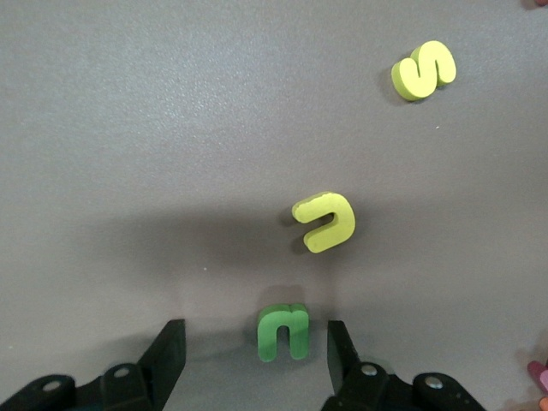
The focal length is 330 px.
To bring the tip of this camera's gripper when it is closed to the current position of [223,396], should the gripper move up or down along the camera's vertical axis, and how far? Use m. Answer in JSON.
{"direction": "down", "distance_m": 0.027}

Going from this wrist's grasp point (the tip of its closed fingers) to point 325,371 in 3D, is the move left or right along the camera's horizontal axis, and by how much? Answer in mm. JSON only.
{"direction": "right", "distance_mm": 34}

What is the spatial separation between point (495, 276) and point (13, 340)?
0.737ft

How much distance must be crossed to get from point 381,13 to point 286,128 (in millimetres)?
64

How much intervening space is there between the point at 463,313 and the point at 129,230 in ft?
0.539

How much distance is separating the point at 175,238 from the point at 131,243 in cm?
1.9

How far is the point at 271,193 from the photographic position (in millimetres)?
146

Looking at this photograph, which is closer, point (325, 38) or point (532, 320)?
point (325, 38)

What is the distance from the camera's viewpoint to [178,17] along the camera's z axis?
0.132m

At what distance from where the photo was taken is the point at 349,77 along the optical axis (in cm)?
14.3

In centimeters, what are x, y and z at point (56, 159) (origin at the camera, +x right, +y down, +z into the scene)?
(-8.9, -2.0, 13.3)

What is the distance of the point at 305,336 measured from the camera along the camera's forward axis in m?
0.149

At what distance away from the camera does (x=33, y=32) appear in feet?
0.415

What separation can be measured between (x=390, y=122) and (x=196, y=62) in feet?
0.286

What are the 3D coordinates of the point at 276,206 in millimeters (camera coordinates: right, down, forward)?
(0, -1, 147)

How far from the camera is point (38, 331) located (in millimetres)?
142

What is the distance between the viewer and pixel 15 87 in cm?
12.8

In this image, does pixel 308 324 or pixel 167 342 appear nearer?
pixel 167 342

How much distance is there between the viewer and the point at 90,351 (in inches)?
5.73

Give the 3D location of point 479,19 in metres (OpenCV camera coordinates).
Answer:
(0.090, -0.084, 0.146)

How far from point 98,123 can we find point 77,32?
0.035 metres

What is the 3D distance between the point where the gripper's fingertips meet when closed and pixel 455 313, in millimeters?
100

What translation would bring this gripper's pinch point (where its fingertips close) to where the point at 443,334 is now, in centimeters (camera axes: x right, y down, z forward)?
(9.4, 0.1, 0.1)

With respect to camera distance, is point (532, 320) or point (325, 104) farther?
point (532, 320)

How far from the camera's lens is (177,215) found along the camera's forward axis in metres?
0.142
